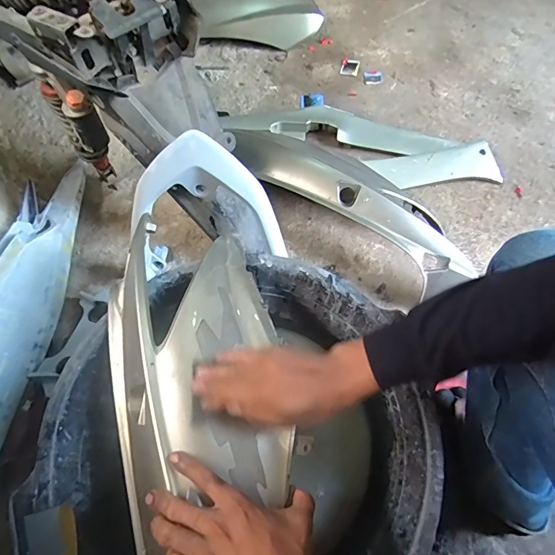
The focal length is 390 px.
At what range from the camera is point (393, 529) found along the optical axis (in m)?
0.464

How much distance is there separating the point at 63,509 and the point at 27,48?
59.7 cm

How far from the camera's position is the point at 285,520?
35.6 cm

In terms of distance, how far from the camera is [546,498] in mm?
519

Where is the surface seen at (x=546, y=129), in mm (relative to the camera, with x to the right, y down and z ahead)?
(669, -368, 978)

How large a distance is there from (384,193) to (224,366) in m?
0.491

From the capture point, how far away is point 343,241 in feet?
2.848

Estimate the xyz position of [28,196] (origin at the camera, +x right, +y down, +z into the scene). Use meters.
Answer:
(-0.524, -0.170, 0.838)

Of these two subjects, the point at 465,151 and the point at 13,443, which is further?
the point at 465,151

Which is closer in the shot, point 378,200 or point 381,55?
point 378,200

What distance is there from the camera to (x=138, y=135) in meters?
0.625

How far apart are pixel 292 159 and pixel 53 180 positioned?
61.1cm

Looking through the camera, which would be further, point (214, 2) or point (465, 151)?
point (214, 2)

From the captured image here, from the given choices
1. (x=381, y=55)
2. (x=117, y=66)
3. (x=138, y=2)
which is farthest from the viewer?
(x=381, y=55)

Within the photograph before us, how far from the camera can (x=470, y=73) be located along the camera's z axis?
1.058 m

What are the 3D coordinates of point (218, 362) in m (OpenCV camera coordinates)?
(-0.064, 0.091, 0.423)

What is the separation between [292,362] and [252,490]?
132 mm

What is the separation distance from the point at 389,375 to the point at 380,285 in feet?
1.481

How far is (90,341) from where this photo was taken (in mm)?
512

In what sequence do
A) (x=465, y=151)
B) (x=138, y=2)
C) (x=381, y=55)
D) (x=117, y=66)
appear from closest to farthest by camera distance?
1. (x=138, y=2)
2. (x=117, y=66)
3. (x=465, y=151)
4. (x=381, y=55)

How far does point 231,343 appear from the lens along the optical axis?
45.8 centimetres

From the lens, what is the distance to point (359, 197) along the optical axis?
2.450 feet

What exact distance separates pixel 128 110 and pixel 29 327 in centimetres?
42.1
